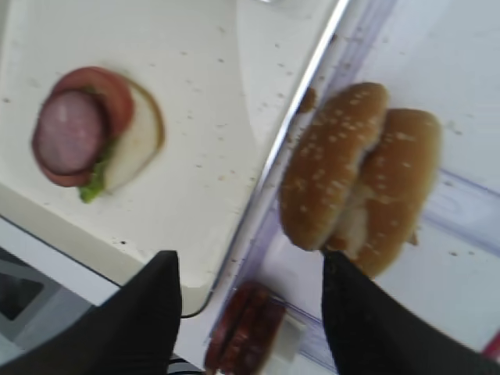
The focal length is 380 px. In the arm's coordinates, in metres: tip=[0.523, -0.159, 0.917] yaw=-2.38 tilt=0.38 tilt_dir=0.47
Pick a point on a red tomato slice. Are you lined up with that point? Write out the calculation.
Red tomato slice: at (108, 85)
Where the gripper would land: (296, 218)
Gap right in the image ≈ -0.144 m
Gap up in the image ≈ 0.053 m
Image right, in the arm's axes = (cos(yaw), sin(yaw)) = (cos(-2.38), sin(-2.38)) = (-0.724, -0.690)
Image up, in the arm's axes = (-sin(yaw), cos(yaw)) = (0.690, -0.724)
Move = gap right · image right + gap up · image up = -0.144 · (-0.724, -0.690) + 0.053 · (0.690, -0.724) = (0.141, 0.061) m
New position = tip + move = (0.523, -0.159) + (0.141, 0.061) = (0.664, -0.098) m
Length of the move = √(0.141² + 0.061²) = 0.154 m
Lined up (within 0.02 m)? 0.154 ≥ 0.02, so no
